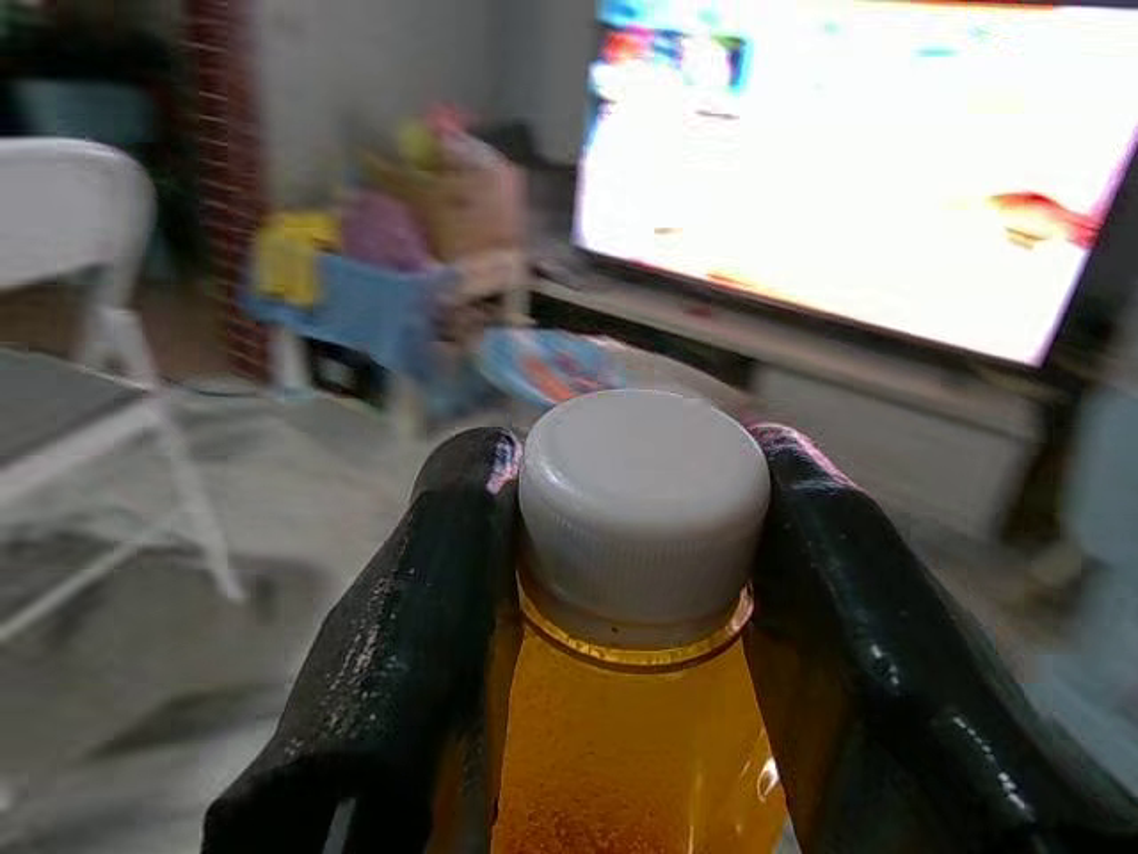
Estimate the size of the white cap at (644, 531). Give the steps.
Real size ≈ 3.2 cm
Edges: (644, 390), (644, 646)
Size in the image = 646 − 390 = 256 px
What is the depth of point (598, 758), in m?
0.09
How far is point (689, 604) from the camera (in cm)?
7.7
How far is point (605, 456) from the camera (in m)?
0.08
